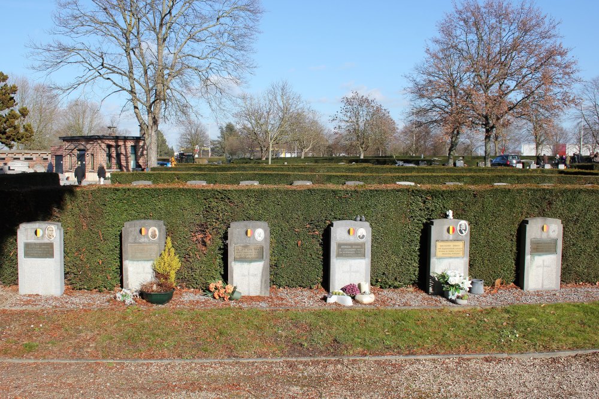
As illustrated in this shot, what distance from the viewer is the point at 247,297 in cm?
860

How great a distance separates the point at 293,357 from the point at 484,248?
5.11 meters

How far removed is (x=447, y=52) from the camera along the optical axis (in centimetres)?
3938

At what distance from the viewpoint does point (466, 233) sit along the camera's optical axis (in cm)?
920

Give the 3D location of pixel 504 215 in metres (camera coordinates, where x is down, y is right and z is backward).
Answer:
(0.30, 3.96, -9.55)

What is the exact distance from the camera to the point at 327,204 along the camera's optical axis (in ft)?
30.4

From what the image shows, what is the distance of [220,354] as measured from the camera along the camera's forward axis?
6129 mm

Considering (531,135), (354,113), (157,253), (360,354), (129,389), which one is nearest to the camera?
(129,389)

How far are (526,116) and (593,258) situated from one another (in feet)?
94.9

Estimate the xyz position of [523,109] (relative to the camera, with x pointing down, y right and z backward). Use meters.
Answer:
(-6.42, 15.88, -35.00)

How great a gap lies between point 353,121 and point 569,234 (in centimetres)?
4805

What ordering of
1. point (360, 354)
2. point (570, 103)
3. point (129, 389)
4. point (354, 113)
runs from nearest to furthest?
point (129, 389) < point (360, 354) < point (570, 103) < point (354, 113)

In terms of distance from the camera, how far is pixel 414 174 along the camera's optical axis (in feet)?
62.3

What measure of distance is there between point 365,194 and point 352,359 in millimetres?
3913

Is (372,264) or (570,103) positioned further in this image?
(570,103)

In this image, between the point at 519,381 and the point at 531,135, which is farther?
the point at 531,135

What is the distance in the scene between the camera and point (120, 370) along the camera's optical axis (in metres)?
5.70

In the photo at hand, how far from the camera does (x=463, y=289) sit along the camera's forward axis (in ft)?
28.3

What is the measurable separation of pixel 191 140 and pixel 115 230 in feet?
213

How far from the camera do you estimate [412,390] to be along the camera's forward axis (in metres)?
5.37

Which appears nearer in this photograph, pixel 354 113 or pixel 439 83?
pixel 439 83

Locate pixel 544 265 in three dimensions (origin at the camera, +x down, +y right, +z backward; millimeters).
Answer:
(1262, 4688, -9445)

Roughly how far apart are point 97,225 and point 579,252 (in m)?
9.32
